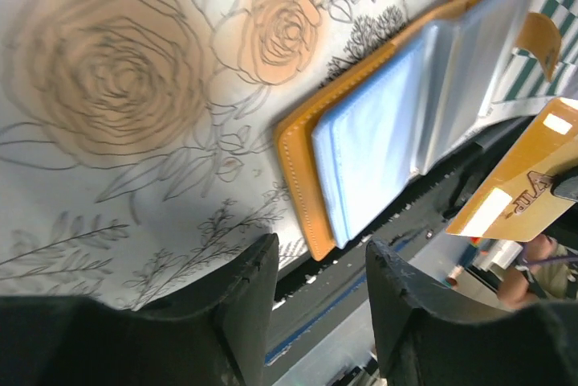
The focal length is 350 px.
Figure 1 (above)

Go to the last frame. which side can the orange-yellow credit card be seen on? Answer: right
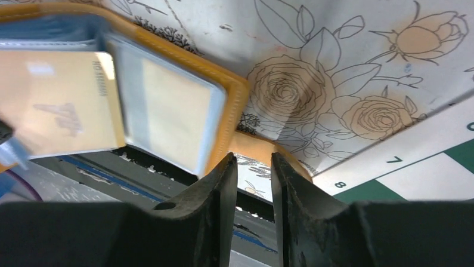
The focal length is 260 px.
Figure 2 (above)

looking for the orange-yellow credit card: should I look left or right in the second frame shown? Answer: left
